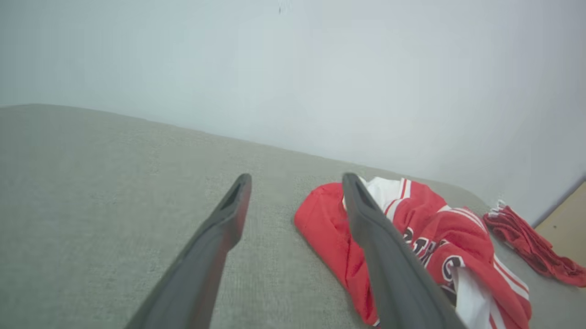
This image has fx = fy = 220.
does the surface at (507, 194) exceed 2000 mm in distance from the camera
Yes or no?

No.

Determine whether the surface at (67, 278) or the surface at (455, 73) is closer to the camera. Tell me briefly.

It looks like the surface at (67, 278) is nearer.

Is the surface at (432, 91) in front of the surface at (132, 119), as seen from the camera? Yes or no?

No.

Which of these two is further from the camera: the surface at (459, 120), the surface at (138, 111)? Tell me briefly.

the surface at (459, 120)

